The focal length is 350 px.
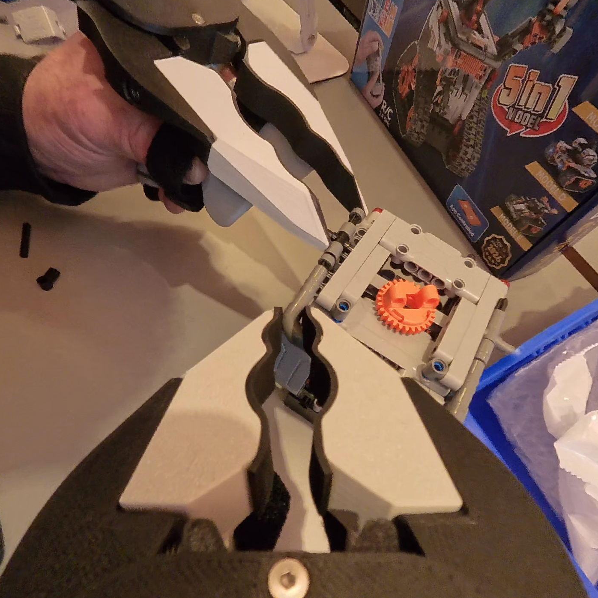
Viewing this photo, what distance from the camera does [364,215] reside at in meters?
0.187

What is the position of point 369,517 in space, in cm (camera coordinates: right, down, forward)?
(1.4, 4.2, 6.2)

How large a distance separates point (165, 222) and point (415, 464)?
0.287 m

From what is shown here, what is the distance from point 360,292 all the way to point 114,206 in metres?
0.242

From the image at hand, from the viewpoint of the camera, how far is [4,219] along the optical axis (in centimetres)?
27.5

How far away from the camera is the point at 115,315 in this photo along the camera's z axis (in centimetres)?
24.7

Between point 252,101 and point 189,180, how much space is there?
0.172 ft

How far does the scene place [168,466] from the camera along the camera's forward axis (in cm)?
6.5

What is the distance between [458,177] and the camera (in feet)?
1.118

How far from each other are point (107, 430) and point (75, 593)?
0.608 ft

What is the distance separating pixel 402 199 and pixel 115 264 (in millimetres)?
274

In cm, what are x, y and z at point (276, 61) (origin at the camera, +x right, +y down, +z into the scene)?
(-1.2, -12.0, 19.6)

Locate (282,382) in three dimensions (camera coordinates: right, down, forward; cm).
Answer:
(-0.7, 4.1, 16.2)

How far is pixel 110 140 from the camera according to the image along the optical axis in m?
0.187

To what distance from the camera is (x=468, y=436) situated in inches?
2.92

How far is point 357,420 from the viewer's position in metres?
0.078

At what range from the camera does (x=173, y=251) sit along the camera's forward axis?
28.6cm

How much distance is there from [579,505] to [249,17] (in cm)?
32.2
